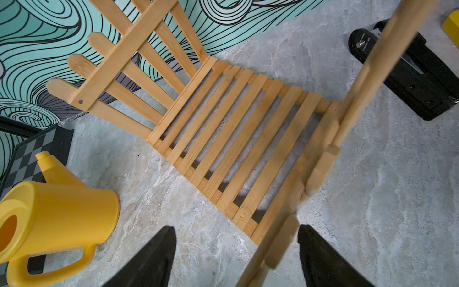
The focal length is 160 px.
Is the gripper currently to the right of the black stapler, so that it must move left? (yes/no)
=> No.
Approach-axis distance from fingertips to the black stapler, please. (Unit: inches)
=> ~5.9 inches.
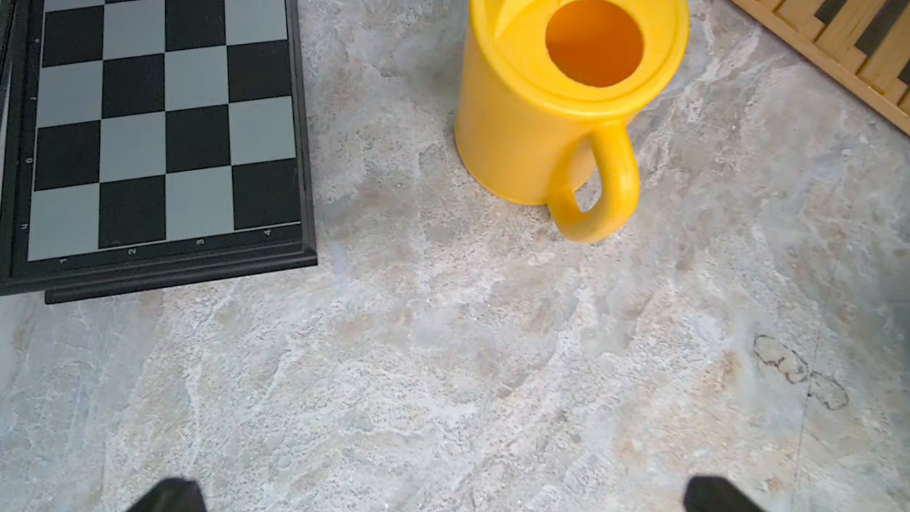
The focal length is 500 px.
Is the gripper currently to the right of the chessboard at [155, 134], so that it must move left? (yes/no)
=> Yes.
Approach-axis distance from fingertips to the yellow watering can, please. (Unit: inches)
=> ~7.0 inches.
